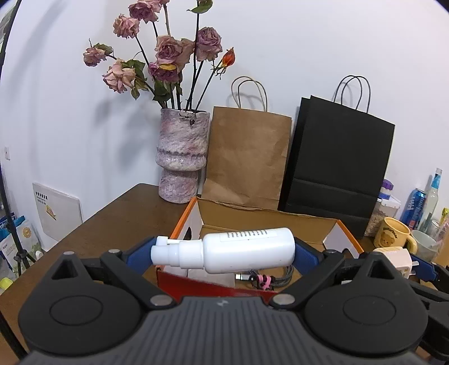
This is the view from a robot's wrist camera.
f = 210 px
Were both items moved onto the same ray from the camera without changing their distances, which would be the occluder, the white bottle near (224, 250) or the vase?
the white bottle

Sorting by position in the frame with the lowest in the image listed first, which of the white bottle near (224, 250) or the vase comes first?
the white bottle

